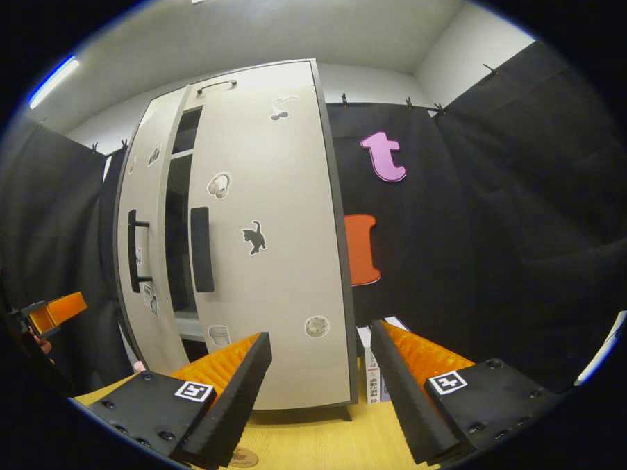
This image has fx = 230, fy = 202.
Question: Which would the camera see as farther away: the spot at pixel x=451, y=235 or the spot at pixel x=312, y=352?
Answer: The spot at pixel x=451, y=235

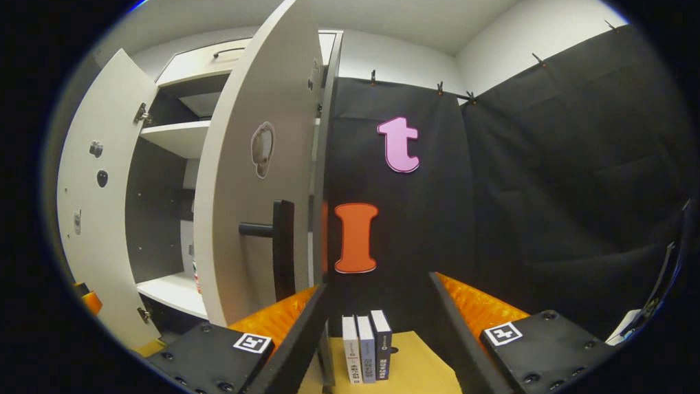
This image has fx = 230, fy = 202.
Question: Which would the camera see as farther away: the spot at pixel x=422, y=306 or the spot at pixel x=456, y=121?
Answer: The spot at pixel x=456, y=121

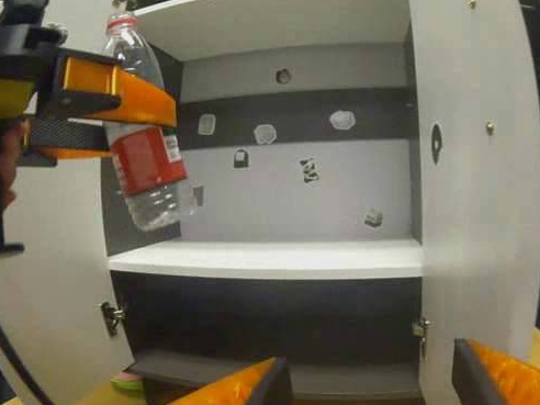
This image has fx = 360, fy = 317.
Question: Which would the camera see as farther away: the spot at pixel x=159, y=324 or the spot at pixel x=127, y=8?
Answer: The spot at pixel x=159, y=324

